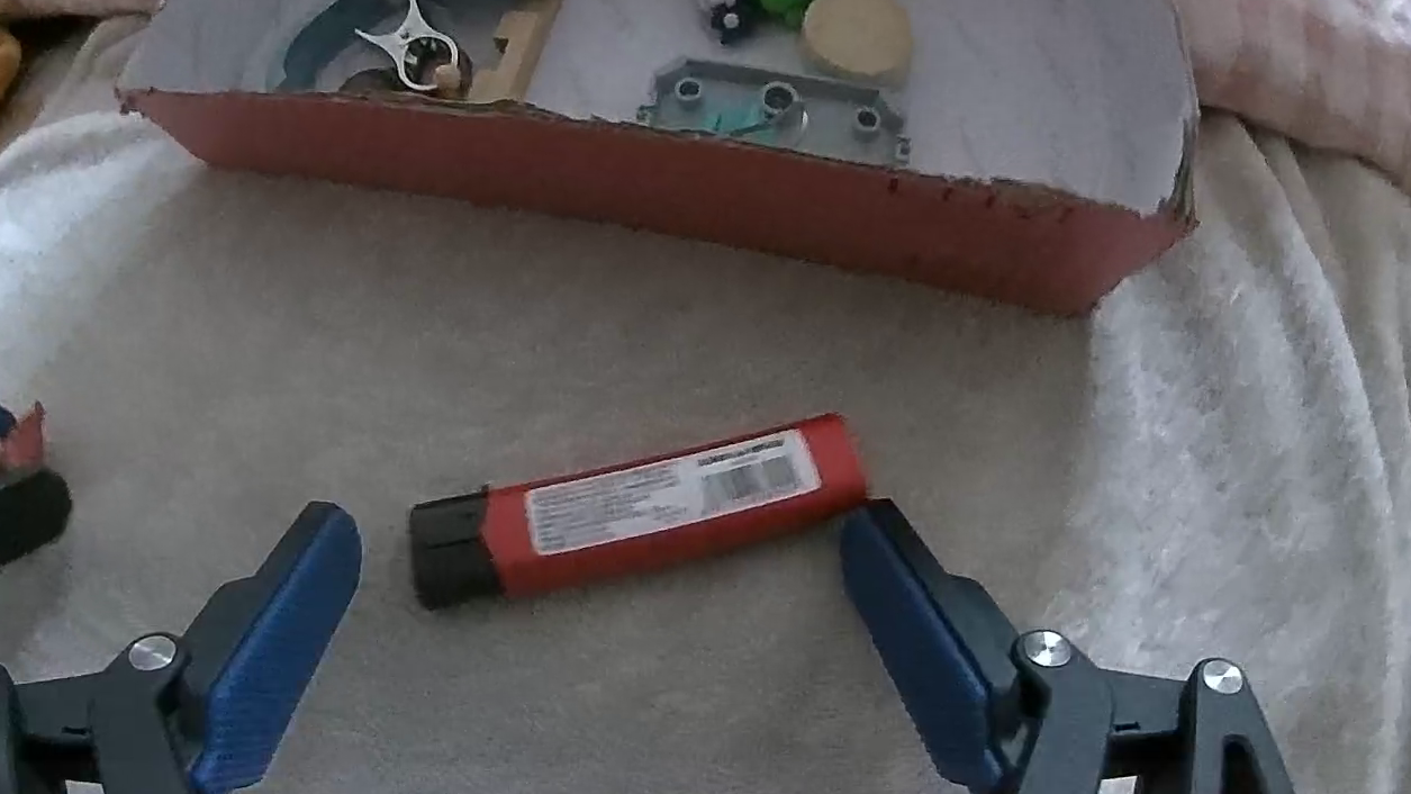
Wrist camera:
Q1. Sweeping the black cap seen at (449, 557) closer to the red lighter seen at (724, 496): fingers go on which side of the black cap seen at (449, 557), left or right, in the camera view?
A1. Left

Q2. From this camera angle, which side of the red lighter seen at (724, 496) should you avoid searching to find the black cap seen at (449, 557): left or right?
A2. Right

